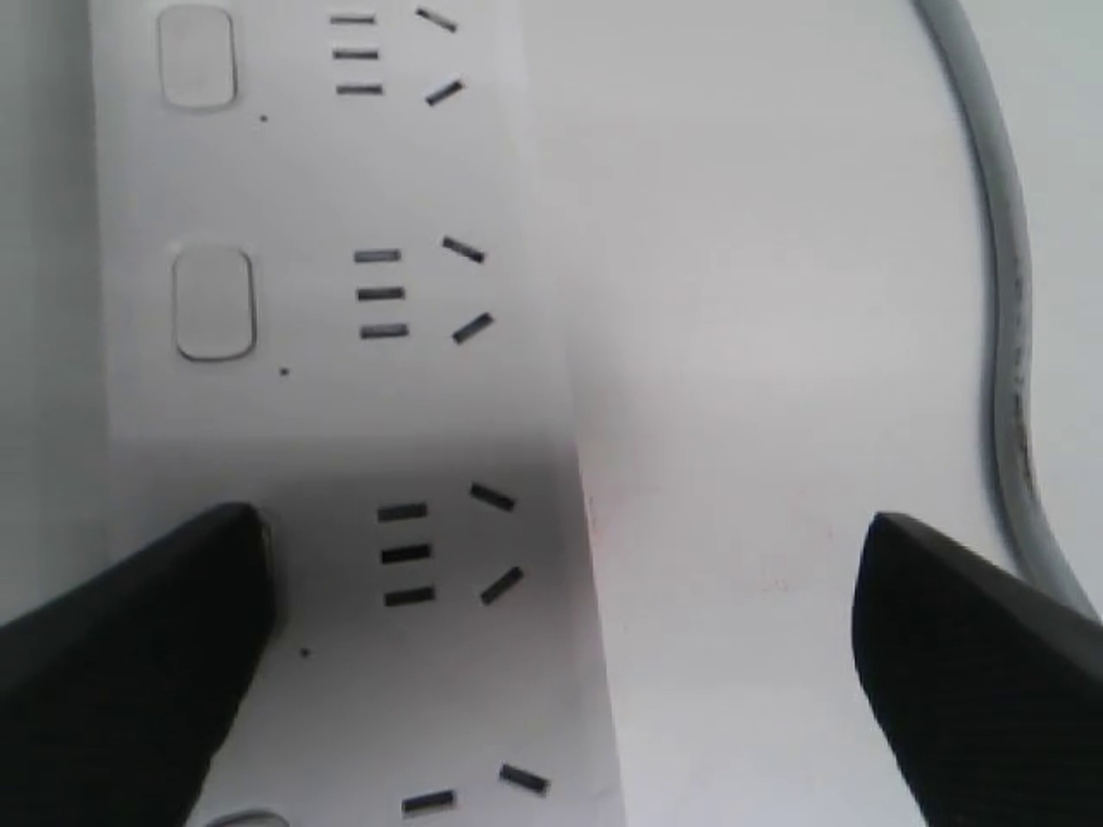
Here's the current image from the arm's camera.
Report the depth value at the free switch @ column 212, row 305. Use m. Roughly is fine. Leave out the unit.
0.12
